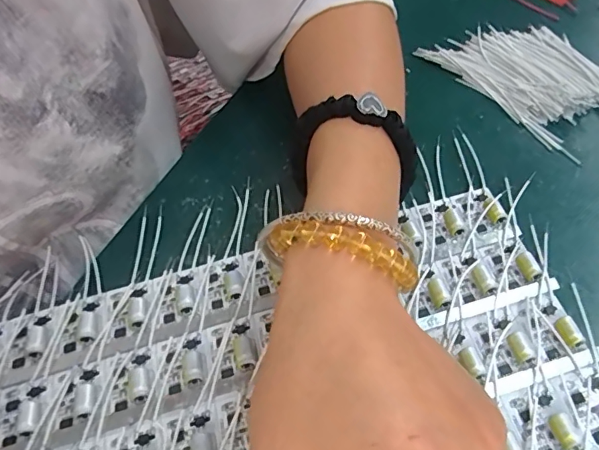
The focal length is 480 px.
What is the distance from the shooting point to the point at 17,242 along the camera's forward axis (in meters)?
0.25

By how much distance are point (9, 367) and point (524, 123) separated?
0.29 metres

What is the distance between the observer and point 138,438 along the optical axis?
0.20m

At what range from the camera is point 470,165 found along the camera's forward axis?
10.18 inches

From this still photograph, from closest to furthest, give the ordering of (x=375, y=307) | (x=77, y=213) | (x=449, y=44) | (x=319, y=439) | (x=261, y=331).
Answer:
1. (x=319, y=439)
2. (x=375, y=307)
3. (x=261, y=331)
4. (x=77, y=213)
5. (x=449, y=44)

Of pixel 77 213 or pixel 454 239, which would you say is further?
pixel 77 213

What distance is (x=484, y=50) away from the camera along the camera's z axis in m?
0.31

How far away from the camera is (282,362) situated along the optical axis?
139 millimetres

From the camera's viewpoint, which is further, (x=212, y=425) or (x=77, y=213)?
(x=77, y=213)

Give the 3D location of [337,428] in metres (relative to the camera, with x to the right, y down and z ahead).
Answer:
(0.010, 0.053, 0.122)

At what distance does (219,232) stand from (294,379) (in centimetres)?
13.8

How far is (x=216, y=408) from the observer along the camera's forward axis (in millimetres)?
202

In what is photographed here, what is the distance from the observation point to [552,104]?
0.27 meters

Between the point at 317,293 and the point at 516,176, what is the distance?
0.16 meters

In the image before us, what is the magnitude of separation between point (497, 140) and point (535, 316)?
0.378ft

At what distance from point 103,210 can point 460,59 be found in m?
0.24

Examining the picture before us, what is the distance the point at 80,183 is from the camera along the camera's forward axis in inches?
9.74

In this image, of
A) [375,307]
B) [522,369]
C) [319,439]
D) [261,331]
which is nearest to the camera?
[319,439]

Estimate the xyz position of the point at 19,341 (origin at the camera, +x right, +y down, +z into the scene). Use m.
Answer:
(-0.127, 0.054, 0.238)

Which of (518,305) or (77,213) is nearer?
(518,305)

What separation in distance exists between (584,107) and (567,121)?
0.01 metres

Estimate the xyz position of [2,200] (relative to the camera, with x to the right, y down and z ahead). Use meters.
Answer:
(-0.127, -0.010, 0.227)

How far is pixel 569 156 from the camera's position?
0.26 metres
